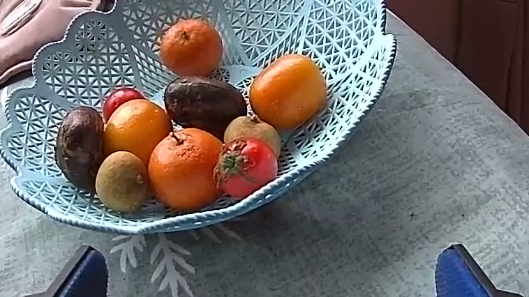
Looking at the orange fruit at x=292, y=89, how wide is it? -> Roughly 1.5 in.
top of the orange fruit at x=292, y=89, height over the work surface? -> Roughly 1.5 in.
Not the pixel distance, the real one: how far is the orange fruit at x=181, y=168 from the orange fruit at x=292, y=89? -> Roughly 2.6 in.
